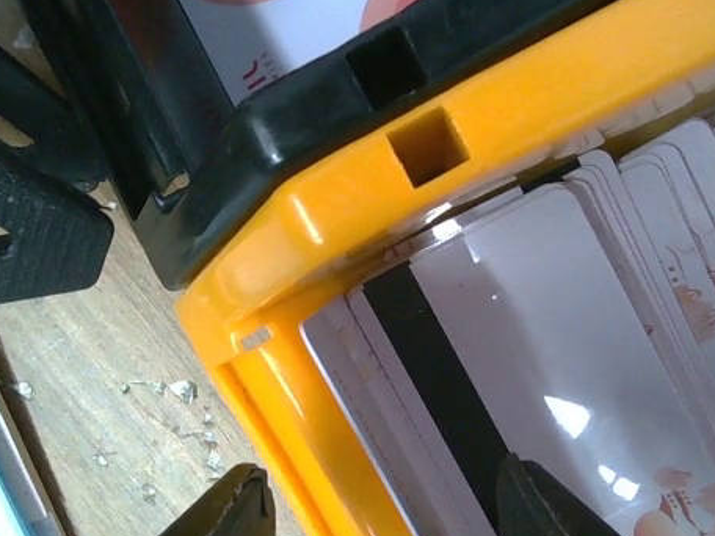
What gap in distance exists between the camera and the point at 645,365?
0.118m

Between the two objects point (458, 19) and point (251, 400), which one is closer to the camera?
point (458, 19)

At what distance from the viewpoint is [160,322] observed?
0.513 ft

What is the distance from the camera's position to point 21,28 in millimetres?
156

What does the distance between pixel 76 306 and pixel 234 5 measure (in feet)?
0.277

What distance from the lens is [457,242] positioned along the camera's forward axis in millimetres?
122

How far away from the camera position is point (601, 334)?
11.9 cm

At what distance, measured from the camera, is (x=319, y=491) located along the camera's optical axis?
4.48 inches

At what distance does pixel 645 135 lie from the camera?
117 mm

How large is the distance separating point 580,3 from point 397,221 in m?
0.030

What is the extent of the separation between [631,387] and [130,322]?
0.390 feet

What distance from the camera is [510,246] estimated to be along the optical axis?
120 mm

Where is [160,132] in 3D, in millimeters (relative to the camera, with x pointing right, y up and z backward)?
(-33, 23, -106)

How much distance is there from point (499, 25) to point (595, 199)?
62mm

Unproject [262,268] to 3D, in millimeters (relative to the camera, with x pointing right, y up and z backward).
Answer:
(-13, 0, -83)

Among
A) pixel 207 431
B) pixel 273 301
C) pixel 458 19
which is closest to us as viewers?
pixel 458 19

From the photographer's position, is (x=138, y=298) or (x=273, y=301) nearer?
(x=273, y=301)

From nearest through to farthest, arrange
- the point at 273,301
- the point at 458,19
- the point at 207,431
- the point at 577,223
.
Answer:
the point at 458,19, the point at 273,301, the point at 577,223, the point at 207,431

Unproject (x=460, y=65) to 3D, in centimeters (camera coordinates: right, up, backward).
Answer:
(1.1, 2.2, -6.7)

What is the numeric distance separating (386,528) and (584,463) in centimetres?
4.4

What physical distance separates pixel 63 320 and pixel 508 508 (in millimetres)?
123

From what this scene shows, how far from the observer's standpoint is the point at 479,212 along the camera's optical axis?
121 mm

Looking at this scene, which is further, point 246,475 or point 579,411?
point 579,411
